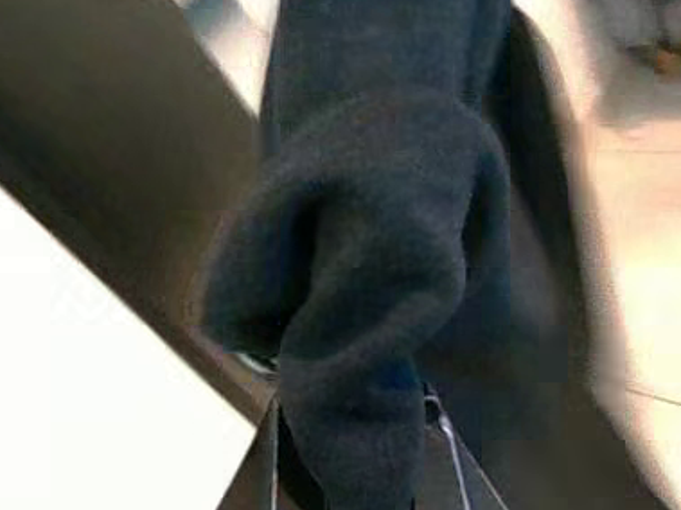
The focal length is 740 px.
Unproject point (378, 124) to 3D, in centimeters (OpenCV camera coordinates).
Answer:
(0.4, -1.4, 7.9)

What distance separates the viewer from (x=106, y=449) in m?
0.917

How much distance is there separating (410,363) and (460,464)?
1.4cm

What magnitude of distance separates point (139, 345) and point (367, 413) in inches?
36.26

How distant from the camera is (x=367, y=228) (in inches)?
2.87

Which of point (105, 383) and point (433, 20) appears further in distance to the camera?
point (105, 383)

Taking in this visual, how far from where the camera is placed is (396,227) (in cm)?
7.3

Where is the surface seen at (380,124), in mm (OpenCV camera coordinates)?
(4, -14, 79)

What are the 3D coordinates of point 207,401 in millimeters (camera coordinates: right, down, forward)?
(-191, 210, 1022)

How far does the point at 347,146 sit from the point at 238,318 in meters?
0.022

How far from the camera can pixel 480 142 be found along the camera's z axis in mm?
84

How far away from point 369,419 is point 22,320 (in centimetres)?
86.1

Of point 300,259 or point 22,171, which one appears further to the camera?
point 22,171

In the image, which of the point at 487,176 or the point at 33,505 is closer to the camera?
the point at 487,176

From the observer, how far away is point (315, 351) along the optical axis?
0.078 metres

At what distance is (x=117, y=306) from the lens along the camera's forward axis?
3.033ft

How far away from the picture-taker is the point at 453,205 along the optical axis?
0.251ft

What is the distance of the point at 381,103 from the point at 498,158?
0.060 feet

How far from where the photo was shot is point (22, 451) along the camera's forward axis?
84.3cm

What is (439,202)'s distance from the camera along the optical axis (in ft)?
0.247
